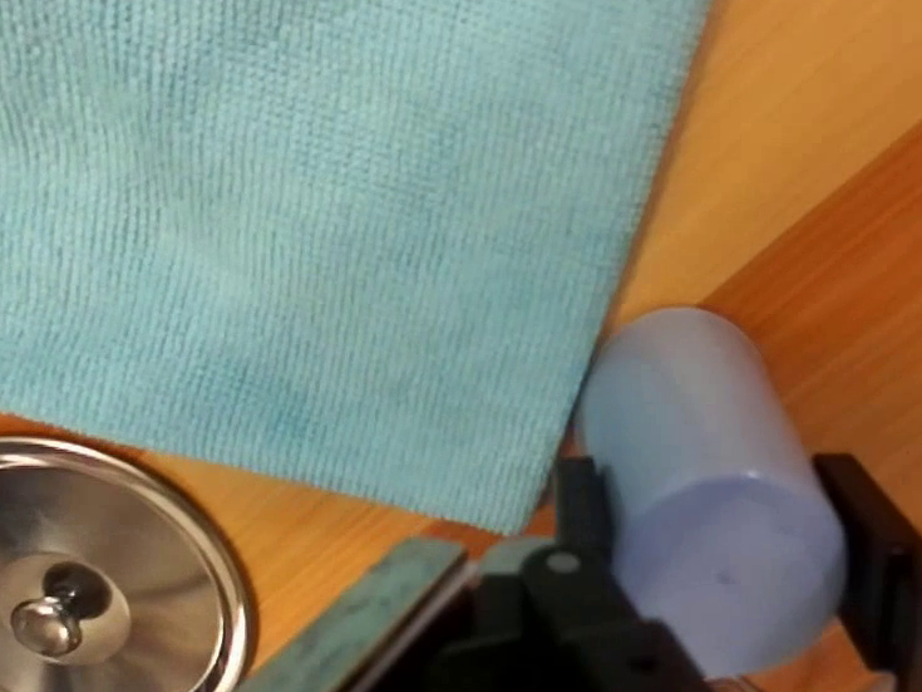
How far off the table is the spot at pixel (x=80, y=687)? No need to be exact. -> Roughly 0 mm.
